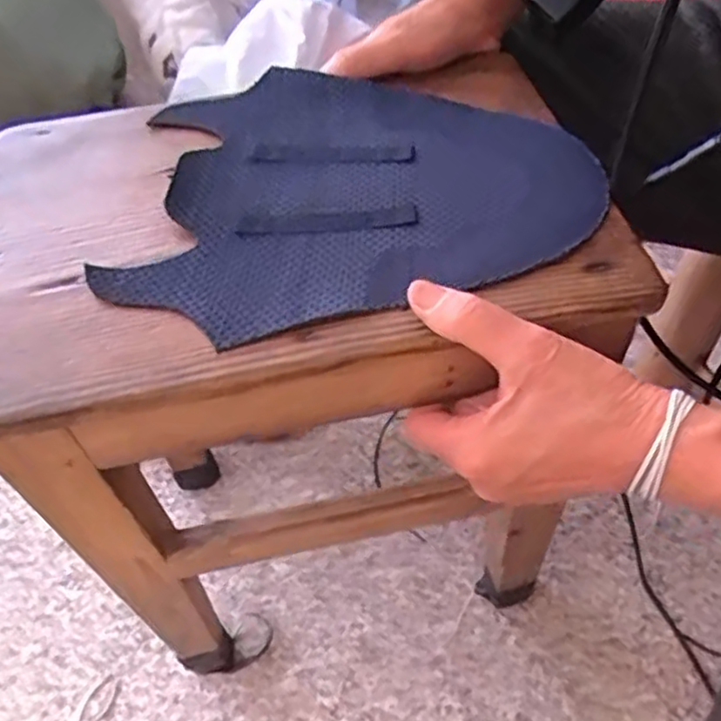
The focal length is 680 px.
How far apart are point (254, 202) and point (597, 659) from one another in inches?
19.65

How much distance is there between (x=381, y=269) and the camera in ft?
1.067

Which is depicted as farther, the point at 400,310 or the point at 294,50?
the point at 294,50

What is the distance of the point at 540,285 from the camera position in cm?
31.7

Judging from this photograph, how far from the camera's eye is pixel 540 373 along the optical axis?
0.285 metres

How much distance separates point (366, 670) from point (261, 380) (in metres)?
0.408

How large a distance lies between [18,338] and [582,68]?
40.7 cm

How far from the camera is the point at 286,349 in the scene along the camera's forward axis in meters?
0.299

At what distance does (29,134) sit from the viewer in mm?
413

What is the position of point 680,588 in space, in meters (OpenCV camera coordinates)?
(0.298, 0.212, 0.634)

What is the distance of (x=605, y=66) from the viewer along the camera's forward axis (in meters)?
0.481

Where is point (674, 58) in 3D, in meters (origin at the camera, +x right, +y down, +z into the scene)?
(0.220, -0.211, 0.476)

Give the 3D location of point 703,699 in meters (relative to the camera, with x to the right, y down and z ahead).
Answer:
(0.291, 0.288, 0.577)

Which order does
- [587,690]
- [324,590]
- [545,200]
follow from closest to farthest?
[545,200]
[587,690]
[324,590]

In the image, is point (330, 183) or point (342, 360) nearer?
point (342, 360)

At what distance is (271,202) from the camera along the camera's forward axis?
1.187ft

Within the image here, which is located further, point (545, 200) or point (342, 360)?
point (545, 200)

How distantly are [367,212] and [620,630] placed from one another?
47.4cm

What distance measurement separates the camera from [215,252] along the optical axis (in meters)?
0.339

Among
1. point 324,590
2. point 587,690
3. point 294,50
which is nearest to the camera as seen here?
point 587,690

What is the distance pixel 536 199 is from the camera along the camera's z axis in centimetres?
35.3

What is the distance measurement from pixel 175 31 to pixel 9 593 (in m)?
0.858
